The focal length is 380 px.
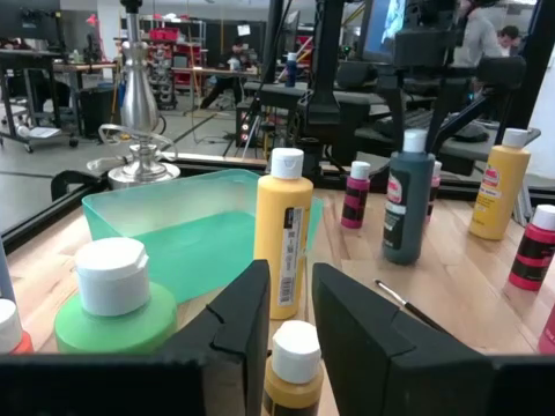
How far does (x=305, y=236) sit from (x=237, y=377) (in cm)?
29.7

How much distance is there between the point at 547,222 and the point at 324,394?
32.9cm

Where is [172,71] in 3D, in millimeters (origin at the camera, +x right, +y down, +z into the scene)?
(-1281, -1671, 4507)

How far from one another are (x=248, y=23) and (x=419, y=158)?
4.466 meters

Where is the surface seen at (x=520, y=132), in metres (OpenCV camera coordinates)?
(0.344, -0.107, 0.546)

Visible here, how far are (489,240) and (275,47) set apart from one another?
0.968 meters

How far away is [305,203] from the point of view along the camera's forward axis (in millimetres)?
328

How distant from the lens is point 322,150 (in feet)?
2.443

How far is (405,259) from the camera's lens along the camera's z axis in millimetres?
486

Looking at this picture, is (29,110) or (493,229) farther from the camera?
(29,110)

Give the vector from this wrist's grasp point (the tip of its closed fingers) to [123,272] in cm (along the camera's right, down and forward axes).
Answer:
(-6.2, 0.4, 2.7)

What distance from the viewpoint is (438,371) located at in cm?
4.7

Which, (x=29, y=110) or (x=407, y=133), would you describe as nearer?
(x=407, y=133)

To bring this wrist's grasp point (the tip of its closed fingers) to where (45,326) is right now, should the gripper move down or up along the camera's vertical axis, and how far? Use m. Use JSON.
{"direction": "down", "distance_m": 0.089}

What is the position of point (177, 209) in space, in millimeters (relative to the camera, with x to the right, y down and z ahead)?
(-143, 2, 528)

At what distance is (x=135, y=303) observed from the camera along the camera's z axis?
5.63 inches

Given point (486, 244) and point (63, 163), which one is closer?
point (486, 244)

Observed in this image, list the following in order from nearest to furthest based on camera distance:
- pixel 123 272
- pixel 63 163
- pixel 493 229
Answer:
pixel 123 272 < pixel 493 229 < pixel 63 163

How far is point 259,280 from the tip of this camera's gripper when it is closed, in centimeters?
2.1

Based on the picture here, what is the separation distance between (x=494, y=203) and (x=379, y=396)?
592 millimetres

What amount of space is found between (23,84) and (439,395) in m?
4.295

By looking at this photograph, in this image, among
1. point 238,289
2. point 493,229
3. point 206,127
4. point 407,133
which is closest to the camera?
point 238,289

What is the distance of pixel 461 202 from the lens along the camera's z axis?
72.2 cm

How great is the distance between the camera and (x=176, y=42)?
4427mm

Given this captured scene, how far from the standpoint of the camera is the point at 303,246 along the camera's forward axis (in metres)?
0.348

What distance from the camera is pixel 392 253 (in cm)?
48.6

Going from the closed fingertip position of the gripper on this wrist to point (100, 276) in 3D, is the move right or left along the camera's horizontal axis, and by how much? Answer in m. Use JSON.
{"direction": "left", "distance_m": 0.069}
